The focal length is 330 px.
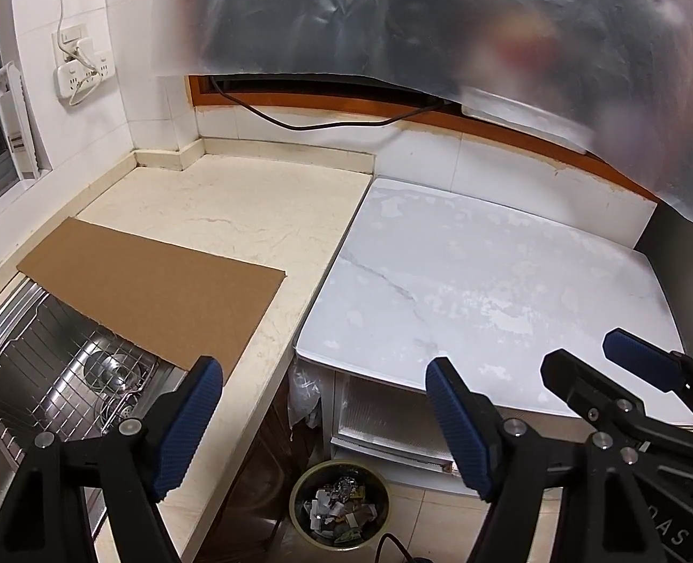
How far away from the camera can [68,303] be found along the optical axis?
0.400 meters

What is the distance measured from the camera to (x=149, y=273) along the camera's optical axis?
460mm

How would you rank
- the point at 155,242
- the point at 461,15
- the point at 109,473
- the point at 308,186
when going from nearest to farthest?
the point at 109,473
the point at 461,15
the point at 155,242
the point at 308,186

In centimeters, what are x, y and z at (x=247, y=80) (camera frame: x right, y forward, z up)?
(-22.5, 64.5, 47.2)

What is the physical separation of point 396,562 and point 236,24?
1.489m

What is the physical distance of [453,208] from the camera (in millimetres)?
652

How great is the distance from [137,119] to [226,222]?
477 mm

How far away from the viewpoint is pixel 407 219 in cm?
60.7

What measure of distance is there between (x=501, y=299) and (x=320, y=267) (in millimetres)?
291

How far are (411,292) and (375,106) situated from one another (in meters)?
0.386

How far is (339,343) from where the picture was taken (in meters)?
0.412

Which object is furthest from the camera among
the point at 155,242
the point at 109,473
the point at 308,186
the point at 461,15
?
the point at 308,186

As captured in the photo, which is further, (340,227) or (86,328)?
(340,227)

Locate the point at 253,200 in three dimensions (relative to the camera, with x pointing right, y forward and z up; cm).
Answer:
(-18.2, 61.8, 15.9)

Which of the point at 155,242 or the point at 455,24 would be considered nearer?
the point at 455,24

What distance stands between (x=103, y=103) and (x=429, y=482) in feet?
4.819

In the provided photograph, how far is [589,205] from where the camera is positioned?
0.585m

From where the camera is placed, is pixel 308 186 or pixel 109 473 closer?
pixel 109 473

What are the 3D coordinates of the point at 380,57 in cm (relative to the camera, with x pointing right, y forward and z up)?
(6.4, 47.4, 38.7)

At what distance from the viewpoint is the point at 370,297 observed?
1.540ft

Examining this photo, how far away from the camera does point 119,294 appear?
424 millimetres

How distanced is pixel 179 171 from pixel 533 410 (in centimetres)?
85.5

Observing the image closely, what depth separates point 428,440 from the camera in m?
0.599
